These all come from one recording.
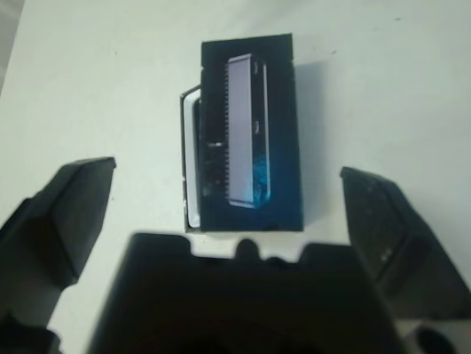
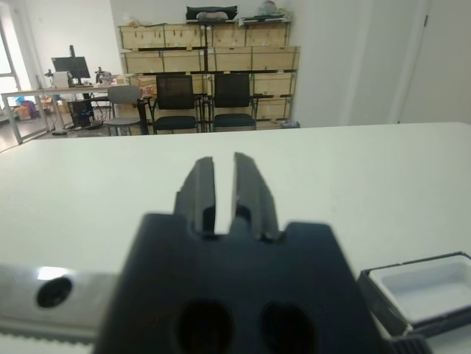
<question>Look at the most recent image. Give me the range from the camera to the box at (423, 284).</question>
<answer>17.0 cm.</answer>
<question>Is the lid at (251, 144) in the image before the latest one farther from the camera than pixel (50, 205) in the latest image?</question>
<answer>No.</answer>
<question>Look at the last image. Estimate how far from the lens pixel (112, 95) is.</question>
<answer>220.7 cm.</answer>
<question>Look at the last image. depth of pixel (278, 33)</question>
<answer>244.4 cm.</answer>
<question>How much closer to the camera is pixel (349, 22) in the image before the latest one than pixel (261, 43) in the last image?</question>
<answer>230.5 cm.</answer>
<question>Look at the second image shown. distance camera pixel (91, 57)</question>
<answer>306.1 cm.</answer>
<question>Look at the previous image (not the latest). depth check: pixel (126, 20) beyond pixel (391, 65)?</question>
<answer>Yes.</answer>
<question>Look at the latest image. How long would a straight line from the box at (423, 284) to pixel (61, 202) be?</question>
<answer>42.8 cm.</answer>
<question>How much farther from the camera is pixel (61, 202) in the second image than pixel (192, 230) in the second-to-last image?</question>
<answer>15.4 cm.</answer>
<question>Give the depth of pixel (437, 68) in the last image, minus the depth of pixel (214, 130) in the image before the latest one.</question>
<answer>181.2 cm.</answer>
